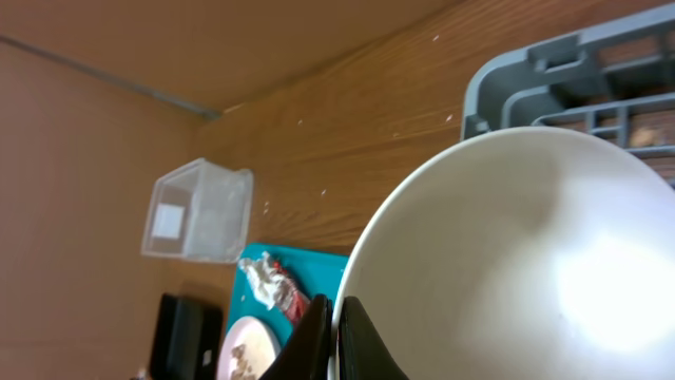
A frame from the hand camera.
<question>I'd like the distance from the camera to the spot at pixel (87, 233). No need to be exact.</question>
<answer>I'd say 846 mm.</answer>
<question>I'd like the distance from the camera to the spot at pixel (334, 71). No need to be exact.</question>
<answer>I'd say 557 mm.</answer>
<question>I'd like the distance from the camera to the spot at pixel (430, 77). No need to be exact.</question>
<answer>I'd say 405 mm.</answer>
